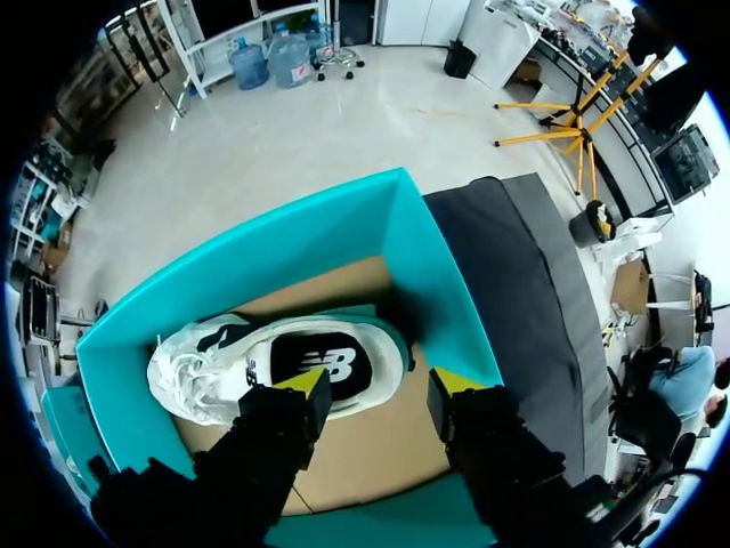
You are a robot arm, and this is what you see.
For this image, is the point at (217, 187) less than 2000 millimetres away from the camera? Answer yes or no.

yes

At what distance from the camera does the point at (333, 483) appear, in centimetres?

Roughly 20.3 centimetres.

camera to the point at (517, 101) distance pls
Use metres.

Looks like 1.487 metres.

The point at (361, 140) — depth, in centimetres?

Its depth is about 119.1 centimetres.

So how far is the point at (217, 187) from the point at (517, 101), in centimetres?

252.8 centimetres

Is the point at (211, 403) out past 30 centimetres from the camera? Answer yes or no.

no

